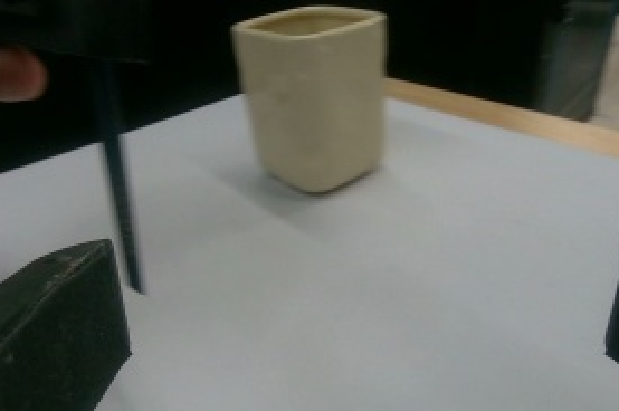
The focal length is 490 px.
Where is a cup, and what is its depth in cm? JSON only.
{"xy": [307, 50], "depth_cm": 28.3}
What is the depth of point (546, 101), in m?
1.567
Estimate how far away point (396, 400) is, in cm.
20.8
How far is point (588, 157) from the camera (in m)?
0.370
